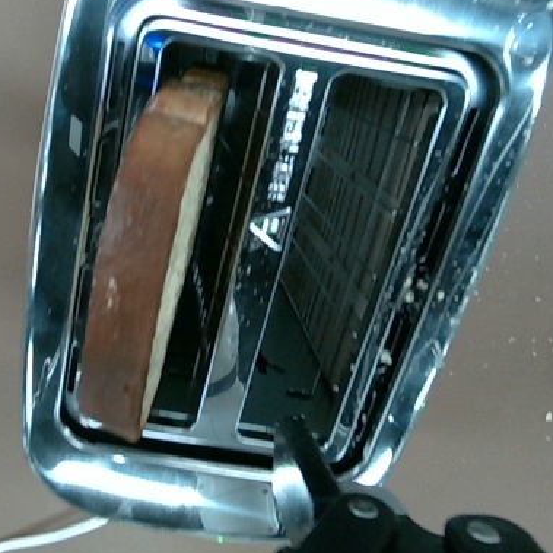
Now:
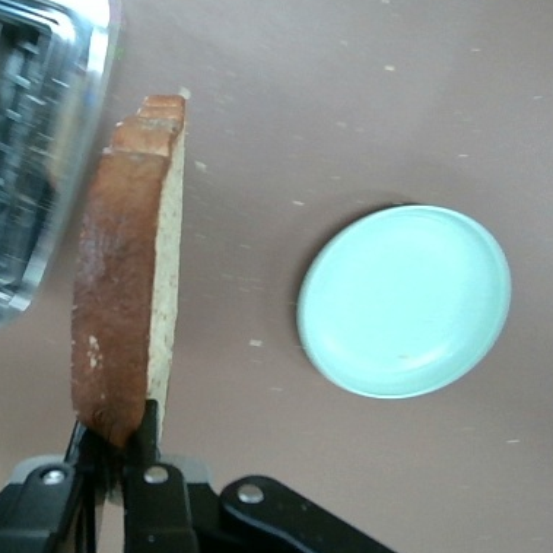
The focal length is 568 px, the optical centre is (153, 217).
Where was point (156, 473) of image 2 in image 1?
on the gripper
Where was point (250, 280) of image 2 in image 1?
[537, 340]
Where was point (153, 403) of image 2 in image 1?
on the gripper
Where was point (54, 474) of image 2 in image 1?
on the gripper
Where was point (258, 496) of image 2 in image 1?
on the gripper
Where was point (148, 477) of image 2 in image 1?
on the gripper
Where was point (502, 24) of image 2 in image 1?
out of view
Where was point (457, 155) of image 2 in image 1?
out of view
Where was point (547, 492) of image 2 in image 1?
out of view
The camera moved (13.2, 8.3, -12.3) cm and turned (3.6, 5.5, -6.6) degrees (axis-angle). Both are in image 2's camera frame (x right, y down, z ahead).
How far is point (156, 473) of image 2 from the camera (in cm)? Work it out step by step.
In image 1: it moves with the camera, so can't triangulate
Estimated depth ≈ 11.8 cm
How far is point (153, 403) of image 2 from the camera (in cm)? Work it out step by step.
In image 1: it moves with the camera, so can't triangulate
Estimated depth ≈ 15.4 cm
